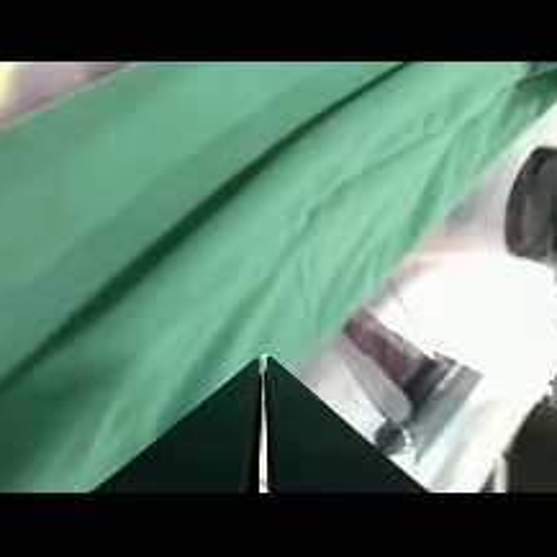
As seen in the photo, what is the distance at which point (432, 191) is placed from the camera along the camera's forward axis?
0.43 m

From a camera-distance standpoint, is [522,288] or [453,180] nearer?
[453,180]

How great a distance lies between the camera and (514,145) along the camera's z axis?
525mm

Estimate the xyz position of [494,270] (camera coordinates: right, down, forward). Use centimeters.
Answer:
(19.8, -0.7, 57.3)

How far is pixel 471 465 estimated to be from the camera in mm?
651

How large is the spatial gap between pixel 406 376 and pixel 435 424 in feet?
0.32

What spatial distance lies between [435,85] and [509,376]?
397 millimetres

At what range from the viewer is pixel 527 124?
514 mm

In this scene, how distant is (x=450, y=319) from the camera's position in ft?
1.74

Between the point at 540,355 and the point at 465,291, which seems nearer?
the point at 465,291

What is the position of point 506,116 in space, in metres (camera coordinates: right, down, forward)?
(0.178, -0.126, 0.487)

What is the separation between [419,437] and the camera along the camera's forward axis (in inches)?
21.57

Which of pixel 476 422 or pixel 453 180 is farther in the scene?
pixel 476 422

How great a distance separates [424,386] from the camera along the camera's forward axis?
53.0 centimetres

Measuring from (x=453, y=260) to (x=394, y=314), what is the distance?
85mm

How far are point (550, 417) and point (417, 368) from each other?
0.28m

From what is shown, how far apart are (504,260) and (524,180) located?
75 millimetres

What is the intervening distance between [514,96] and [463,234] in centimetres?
11.3

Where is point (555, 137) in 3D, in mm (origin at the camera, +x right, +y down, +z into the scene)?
(262, -134, 593)

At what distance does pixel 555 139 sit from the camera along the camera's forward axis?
0.59 metres

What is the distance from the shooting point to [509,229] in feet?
1.88
